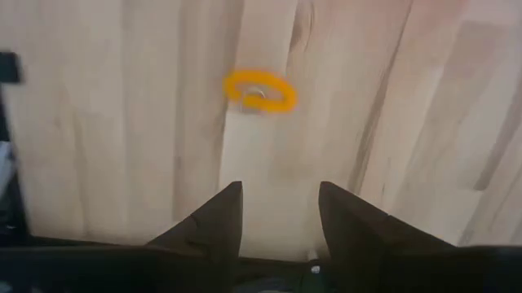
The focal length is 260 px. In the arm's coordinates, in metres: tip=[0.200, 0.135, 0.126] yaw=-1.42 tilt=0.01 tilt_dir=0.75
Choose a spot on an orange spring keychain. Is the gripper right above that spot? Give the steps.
Orange spring keychain: pixel (260, 92)
Spot straight below the gripper: (271, 113)
Error right in the picture ≈ -0.010 m
Error up in the picture ≈ 0.021 m
Picture right, in the arm's axes = (cos(yaw), sin(yaw)) = (cos(-1.42), sin(-1.42)) = (0.150, -0.989)
Picture up, in the arm's axes = (-sin(yaw), cos(yaw)) = (0.989, 0.150)
Move = error right × picture right + error up × picture up = -0.010 × (0.150, -0.989) + 0.021 × (0.989, 0.150) = (0.019, 0.013) m
New position = tip + move = (0.200, 0.135) + (0.019, 0.013) = (0.219, 0.148) m
Length of the move = √(0.019² + 0.013²) = 0.023 m
Lined up (within 0.02 m)? 0.023 ≥ 0.02, so no
